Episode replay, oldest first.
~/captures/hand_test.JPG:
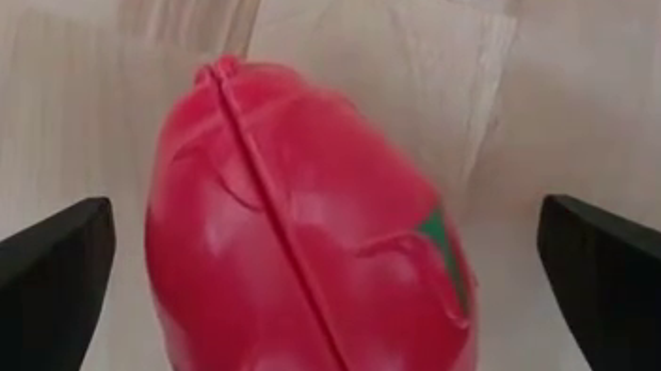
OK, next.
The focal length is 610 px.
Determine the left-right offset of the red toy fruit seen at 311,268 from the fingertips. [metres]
I'd say 0.005 meters to the left.
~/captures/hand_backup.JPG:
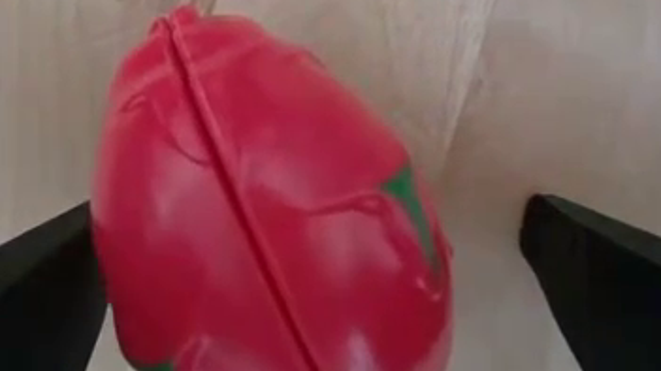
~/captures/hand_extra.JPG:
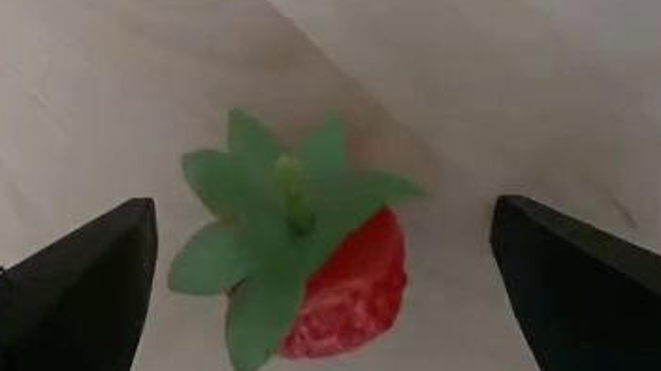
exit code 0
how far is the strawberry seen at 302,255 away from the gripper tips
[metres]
My estimate: 0.021 meters.
